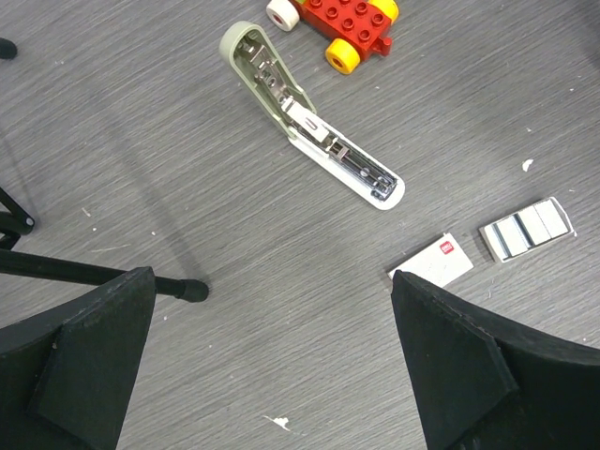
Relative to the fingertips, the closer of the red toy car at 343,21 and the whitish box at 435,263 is the whitish box.
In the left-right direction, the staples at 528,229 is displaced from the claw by 187 millimetres right.
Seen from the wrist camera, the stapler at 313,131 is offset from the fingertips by 29 millimetres right.
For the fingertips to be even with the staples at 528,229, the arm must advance 107 millimetres.
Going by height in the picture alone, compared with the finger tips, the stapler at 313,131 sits higher.
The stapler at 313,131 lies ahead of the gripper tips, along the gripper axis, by 165 millimetres.
